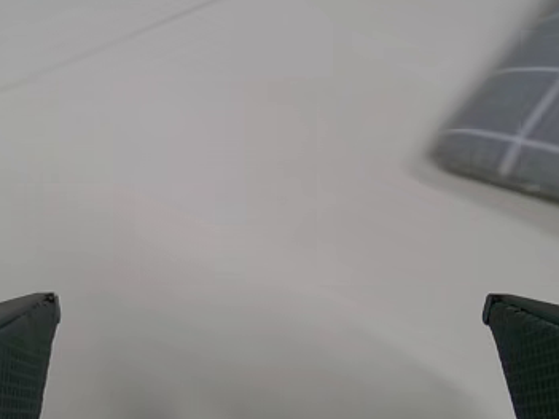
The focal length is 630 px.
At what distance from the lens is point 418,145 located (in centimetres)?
22.6

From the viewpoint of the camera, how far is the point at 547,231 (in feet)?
0.630

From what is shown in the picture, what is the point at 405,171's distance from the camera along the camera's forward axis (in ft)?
0.711

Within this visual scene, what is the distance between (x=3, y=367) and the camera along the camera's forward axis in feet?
0.242

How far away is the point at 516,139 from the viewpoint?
218 millimetres

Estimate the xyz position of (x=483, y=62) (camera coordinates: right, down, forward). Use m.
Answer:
(0.079, -0.057, 0.263)

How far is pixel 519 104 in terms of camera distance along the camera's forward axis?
23.0cm

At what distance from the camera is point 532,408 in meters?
0.092

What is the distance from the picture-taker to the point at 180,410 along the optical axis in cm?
14.3

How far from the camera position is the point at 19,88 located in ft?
0.966
